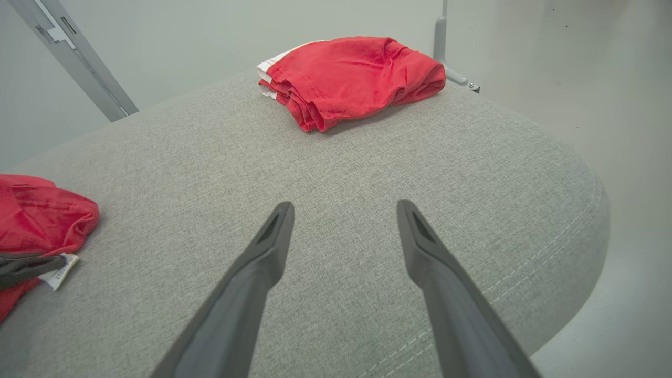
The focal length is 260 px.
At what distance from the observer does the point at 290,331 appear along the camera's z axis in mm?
149

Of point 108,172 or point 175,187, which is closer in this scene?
point 175,187

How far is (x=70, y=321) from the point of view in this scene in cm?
16.0

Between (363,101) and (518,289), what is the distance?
0.19 meters

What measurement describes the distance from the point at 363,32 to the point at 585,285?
830mm

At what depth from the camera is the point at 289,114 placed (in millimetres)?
286

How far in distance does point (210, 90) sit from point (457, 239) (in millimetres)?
385

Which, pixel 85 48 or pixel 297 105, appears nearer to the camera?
pixel 297 105

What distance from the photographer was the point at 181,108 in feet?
1.15

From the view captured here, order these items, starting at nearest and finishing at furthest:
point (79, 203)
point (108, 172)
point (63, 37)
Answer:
point (79, 203) < point (108, 172) < point (63, 37)

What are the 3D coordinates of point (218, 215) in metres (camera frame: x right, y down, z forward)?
(-0.090, 0.022, 0.201)

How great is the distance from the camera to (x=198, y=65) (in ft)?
2.17

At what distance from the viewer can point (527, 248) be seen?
0.17 metres

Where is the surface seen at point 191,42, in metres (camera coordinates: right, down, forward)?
(-0.354, -0.361, 0.626)

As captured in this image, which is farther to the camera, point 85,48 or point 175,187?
point 85,48

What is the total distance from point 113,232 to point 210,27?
617 mm

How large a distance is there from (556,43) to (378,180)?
1281 millimetres

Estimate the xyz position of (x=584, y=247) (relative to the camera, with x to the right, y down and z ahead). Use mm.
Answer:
(181, 43, 178)

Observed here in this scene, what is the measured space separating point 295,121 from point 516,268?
0.23 metres

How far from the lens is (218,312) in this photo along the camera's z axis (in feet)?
0.20

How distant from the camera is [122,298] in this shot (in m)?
0.17

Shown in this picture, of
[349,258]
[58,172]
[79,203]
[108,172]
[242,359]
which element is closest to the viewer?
[242,359]

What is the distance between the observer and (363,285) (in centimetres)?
15.9
